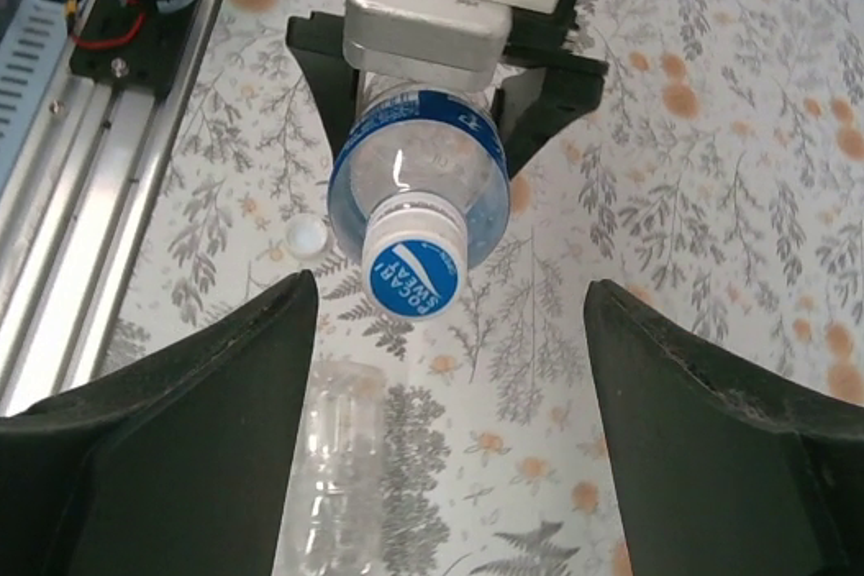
1. Determine if the end effector, advanced 30 centimeters along its pointing direction, would still be short of the loose white cap at (310, 238). Answer yes or no.
no
2. Please report the left/right offset of the loose white cap at (310, 238) from the gripper.
left by 11 centimeters
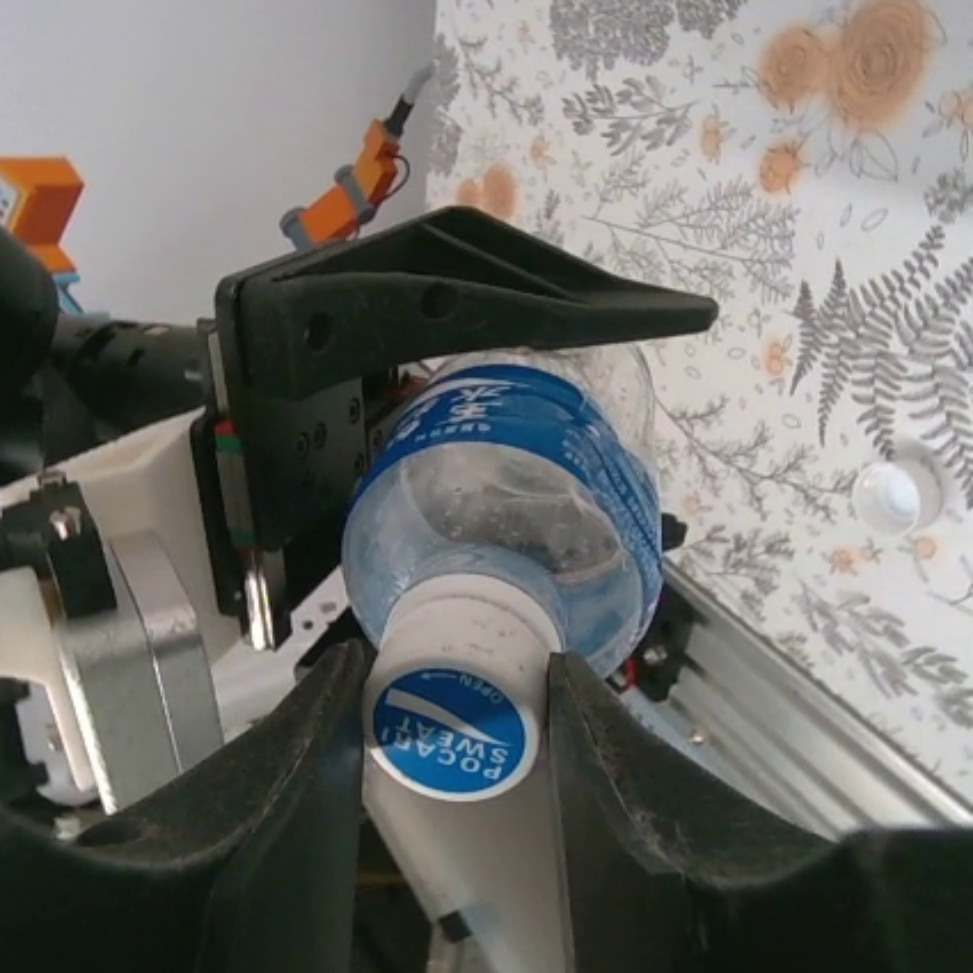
3. Determine if the end effector, advanced 8.1 centimeters along its pointing direction, would still be short of the loose cap at (900, 488). Answer yes or no.
yes
4. Please report the left/right offset of the loose cap at (900, 488) from the gripper.
right by 18 centimeters
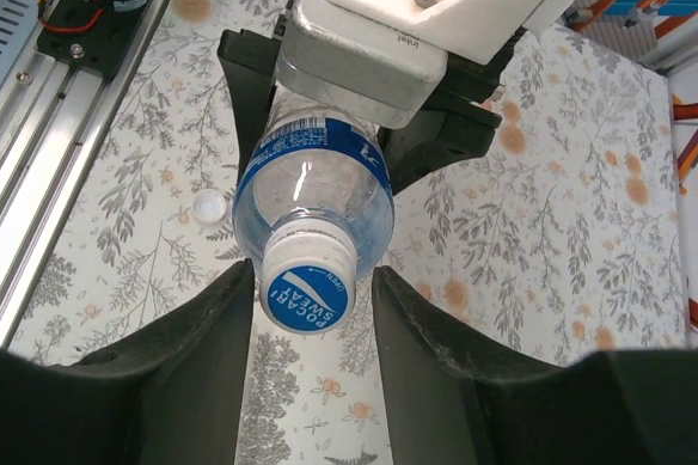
5. Determine if the end effector, advanced 2 centimeters along its pointing direction, would still be short of the blue-label bottle. Answer yes or no.
yes
6. Please report the left/right offset of the loose white cap from the gripper.
left by 10 centimeters
